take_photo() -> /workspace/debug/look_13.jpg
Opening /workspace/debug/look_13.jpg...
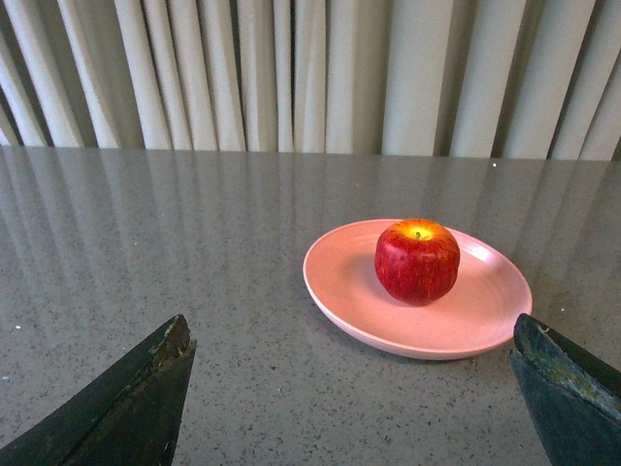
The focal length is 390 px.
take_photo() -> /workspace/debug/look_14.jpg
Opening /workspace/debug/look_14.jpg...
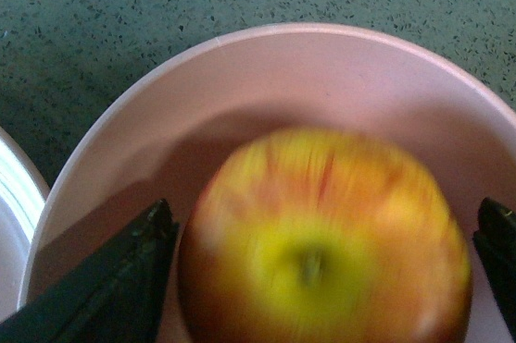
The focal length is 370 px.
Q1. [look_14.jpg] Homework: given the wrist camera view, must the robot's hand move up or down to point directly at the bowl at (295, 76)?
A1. Up

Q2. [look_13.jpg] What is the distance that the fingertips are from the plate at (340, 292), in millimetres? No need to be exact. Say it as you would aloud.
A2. Two hundred fifty millimetres

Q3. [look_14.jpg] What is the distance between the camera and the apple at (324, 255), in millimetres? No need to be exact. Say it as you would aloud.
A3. Seventy-four millimetres

